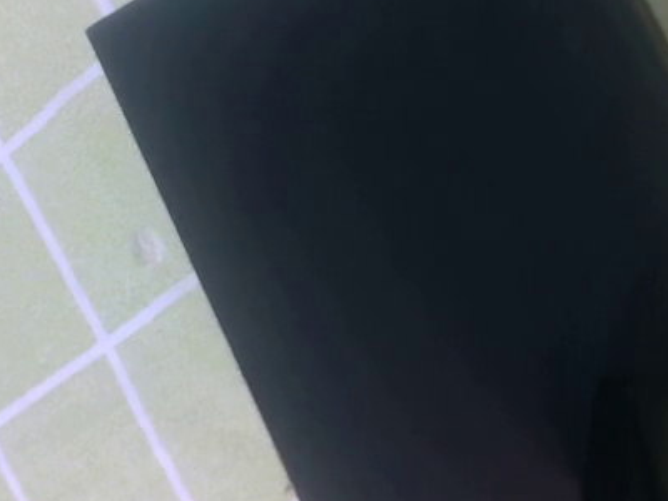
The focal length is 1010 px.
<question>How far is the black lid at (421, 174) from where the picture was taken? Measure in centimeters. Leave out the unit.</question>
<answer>13.9</answer>
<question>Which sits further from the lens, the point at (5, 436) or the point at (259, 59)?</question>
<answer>point at (5, 436)</answer>
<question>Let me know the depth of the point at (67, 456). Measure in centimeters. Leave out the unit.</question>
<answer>21.4</answer>
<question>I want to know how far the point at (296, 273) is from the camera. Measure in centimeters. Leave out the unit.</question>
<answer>14.7</answer>
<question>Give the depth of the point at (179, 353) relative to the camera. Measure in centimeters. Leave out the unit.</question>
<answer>20.0</answer>
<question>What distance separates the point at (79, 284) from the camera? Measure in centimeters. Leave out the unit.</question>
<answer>20.9</answer>
